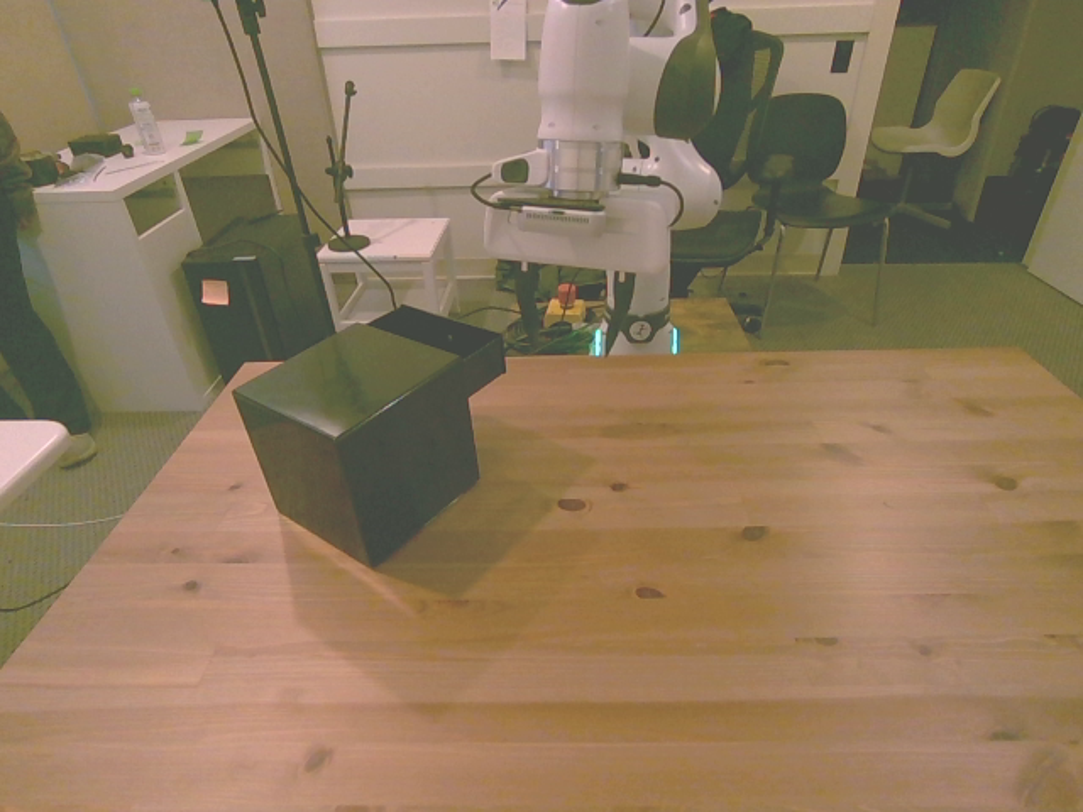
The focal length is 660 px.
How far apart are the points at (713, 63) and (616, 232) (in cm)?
19.1
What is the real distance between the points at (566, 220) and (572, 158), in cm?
7.0
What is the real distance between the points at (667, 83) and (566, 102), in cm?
11.8
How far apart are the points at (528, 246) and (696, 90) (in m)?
0.224
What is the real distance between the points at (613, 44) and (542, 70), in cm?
7.0
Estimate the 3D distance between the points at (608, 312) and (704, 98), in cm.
23.1
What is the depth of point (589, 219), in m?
0.670
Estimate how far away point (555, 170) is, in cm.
63.6
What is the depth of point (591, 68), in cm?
59.3
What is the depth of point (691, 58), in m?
0.647
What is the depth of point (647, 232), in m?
0.653
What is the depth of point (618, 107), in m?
0.622
